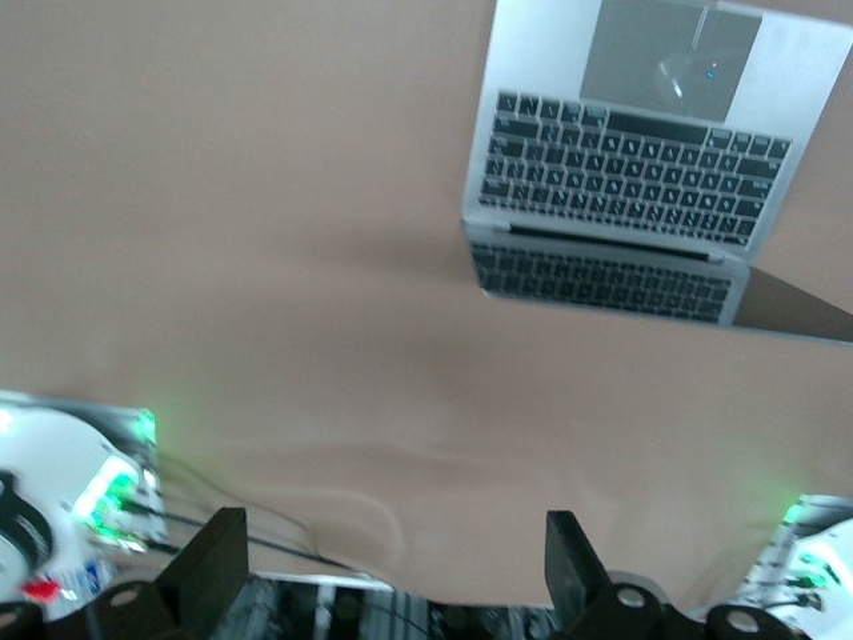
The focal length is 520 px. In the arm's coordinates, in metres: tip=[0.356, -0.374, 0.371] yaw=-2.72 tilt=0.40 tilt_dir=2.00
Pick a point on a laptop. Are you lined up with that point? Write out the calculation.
Laptop: at (644, 126)
Spot straight below the gripper: (416, 209)
Error right in the picture ~ 0.206 m
Error up in the picture ~ 0.072 m
Picture right, in the arm's axes = (cos(yaw), sin(yaw)) = (cos(-2.72), sin(-2.72)) = (-0.912, -0.409)
Picture up, in the arm's axes = (-sin(yaw), cos(yaw)) = (0.409, -0.912)
Move = error right * picture right + error up * picture up = 0.206 * (-0.912, -0.409) + 0.072 * (0.409, -0.912) = (-0.158, -0.150) m
Goal = tip + move = (0.356, -0.374) + (-0.158, -0.150) = (0.198, -0.524) m
Distance to move = sqrt((-0.158)**2 + (-0.150)**2) = 0.218 m
Lined up (within 0.02 m)? 0.218 >= 0.02, so no
